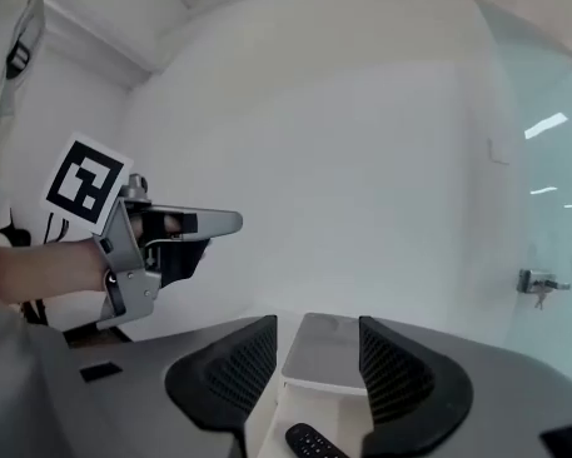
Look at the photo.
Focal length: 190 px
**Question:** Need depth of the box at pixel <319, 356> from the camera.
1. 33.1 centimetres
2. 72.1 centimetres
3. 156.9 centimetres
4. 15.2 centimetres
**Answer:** 1

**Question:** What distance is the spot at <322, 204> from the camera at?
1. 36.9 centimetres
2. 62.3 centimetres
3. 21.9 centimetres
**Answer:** 2

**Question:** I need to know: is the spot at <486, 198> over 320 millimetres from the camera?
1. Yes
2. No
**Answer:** 1

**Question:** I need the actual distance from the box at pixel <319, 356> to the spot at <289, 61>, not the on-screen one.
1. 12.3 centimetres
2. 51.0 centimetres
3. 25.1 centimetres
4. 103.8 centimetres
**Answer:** 4

